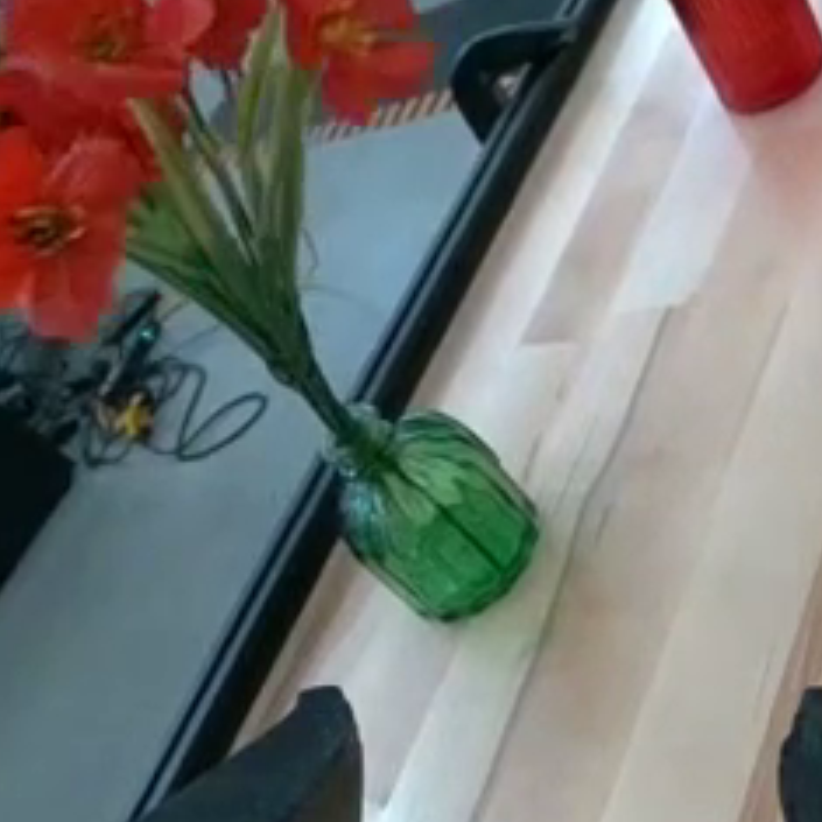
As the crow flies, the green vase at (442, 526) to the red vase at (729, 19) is 260 millimeters.
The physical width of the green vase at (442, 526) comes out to 84 millimeters.
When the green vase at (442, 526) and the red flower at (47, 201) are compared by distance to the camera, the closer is the red flower.
